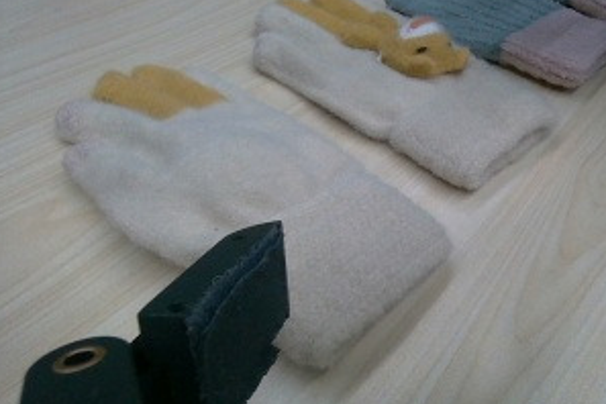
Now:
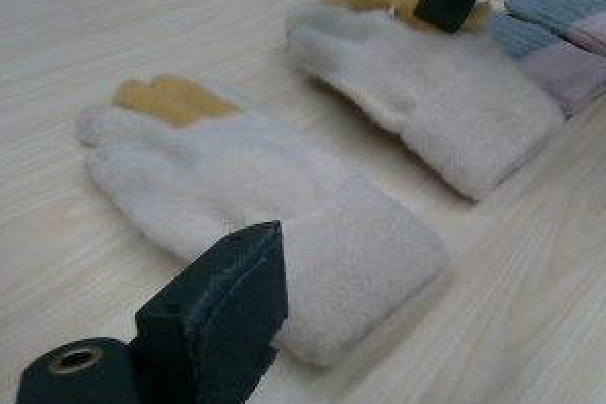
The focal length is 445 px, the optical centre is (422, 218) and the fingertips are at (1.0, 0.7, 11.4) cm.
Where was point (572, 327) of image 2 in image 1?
[586, 313]
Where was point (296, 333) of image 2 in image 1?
[290, 335]
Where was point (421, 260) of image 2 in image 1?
[421, 249]
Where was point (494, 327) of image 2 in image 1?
[503, 317]
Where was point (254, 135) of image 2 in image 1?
[240, 124]
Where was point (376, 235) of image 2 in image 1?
[373, 225]
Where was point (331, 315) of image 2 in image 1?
[326, 313]
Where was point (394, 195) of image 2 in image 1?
[392, 181]
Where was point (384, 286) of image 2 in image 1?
[383, 279]
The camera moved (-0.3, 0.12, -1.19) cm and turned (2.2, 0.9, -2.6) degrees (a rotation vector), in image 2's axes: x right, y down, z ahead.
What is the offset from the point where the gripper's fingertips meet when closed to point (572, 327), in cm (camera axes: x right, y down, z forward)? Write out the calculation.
Same point in image 1: (586, 313)
Lens distortion: small
Corrected for the turn = (586, 313) rotated by (-2.2, -0.9, 2.6) degrees = (575, 338)
Shift in y = 338 − 327 = 11 px
Pixels from centre = 338 − 218 = 120 px
Depth = (focal length × move down − pixels from centre × move ahead) ÷ shift = (445 × 0.12 − 120 × (-1.19)) ÷ 11 = (53.4 − (-142.8)) ÷ 11 = 196.2 ÷ 11 = 17.8 cm
Right of the camera = (x − centre x) × depth ÷ focal length = (572 − 422) × 17.8 ÷ 445 = 6.0 cm
Down from the camera = (y − centre y) × depth ÷ focal length = (327 − 218) × 17.8 ÷ 445 = 4.4 cm
Offset = (right, down, depth) − fingertips = (6.0, 4.4, 17.8) − (1.0, 0.7, 11.4) = (5.0, 3.7, 6.4) cm
Between the fingers? no
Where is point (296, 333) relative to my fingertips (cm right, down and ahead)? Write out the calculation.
Same point in image 1: (290, 335)
Lens distortion: small
Corrected for the turn = (290, 335) rotated by (-2.2, -0.9, 2.6) degrees = (275, 348)
Shift in x = 275 − 296 = -21 px
Pixels from centre = 275 − 422 = -147 px
Depth = (focal length × move right − pixels from centre × move ahead) ÷ shift = (445 × (-0.3) − (-147) × (-1.19)) ÷ (-21) = (-133.5 − 174.93) ÷ (-21) = -308.43 ÷ (-21) = 14.7 cm
Right of the camera = (x − centre x) × depth ÷ focal length = (296 − 422) × 14.7 ÷ 445 = -4.2 cm
Down from the camera = (y − centre y) × depth ÷ focal length = (333 − 218) × 14.7 ÷ 445 = 3.8 cm
Offset = (right, down, depth) − fingertips = (-4.2, 3.8, 14.7) − (1.0, 0.7, 11.4) = (-5.2, 3.1, 3.3) cm
Between the fingers? no
